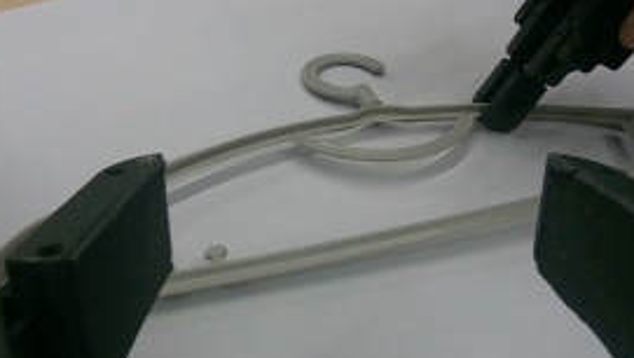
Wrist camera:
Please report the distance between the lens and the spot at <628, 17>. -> About 26 cm.
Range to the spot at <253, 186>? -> About 28 cm.
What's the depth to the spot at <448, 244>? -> About 26 cm.
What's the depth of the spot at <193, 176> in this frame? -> About 28 cm.
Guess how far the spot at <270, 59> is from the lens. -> About 38 cm.
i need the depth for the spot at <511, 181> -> About 30 cm.
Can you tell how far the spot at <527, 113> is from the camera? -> About 32 cm.
